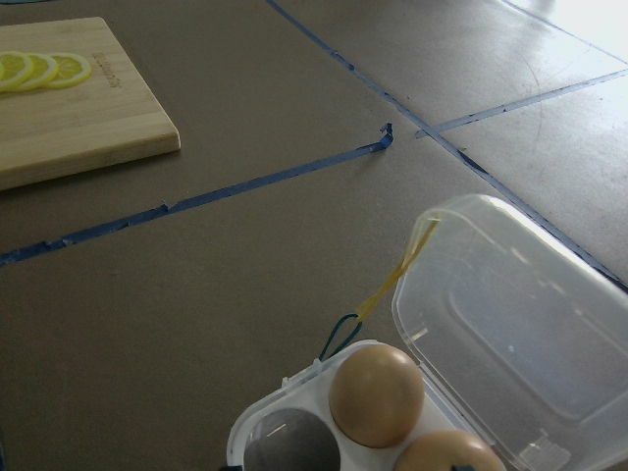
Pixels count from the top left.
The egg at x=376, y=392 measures 4.2 cm across.
